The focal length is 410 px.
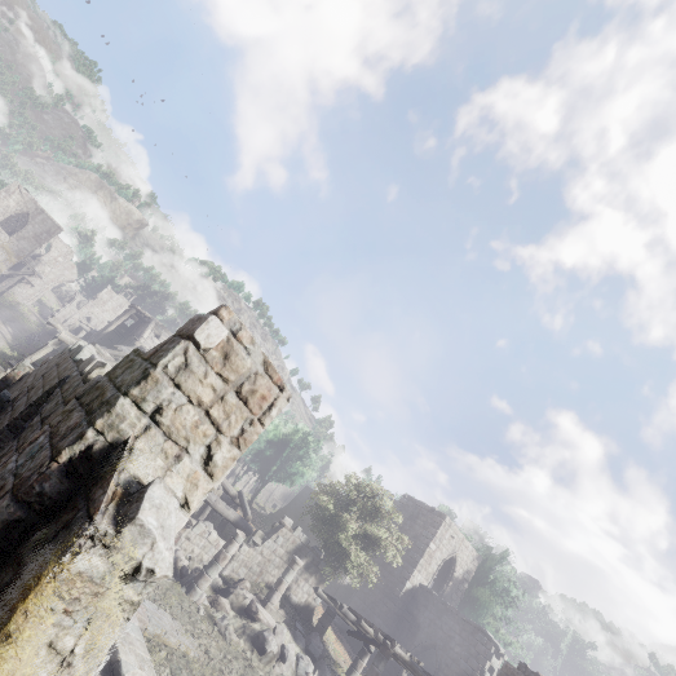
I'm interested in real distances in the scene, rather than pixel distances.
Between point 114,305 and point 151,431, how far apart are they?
72974 millimetres

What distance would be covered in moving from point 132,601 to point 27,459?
5.82 ft

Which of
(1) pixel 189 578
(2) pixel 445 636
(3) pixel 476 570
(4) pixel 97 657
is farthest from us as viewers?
(3) pixel 476 570

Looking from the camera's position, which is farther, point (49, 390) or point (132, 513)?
point (49, 390)

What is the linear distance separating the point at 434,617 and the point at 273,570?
12314 mm

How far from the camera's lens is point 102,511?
290cm

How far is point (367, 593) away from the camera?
2936 cm

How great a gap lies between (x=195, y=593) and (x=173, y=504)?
15965 mm

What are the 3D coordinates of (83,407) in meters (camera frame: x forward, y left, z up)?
(4.05, 2.54, -0.69)

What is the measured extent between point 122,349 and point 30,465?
1205 inches

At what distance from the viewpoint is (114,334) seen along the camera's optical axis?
44.2 m

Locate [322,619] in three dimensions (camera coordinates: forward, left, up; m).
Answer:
(20.16, 0.81, -13.22)

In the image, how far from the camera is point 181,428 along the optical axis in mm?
3902

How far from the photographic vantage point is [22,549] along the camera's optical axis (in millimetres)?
2963

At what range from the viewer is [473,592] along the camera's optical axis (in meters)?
32.9

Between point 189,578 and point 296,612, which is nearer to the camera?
point 189,578

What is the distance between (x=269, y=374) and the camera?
437 centimetres

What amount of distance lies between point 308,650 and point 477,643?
12128mm

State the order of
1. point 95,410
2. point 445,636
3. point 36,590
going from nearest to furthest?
1. point 36,590
2. point 95,410
3. point 445,636

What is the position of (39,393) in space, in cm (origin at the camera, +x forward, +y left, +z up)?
(852, 631, -117)

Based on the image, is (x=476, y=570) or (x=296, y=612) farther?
(x=476, y=570)

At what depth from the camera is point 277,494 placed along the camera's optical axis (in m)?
53.4

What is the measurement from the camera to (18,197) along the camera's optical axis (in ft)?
131
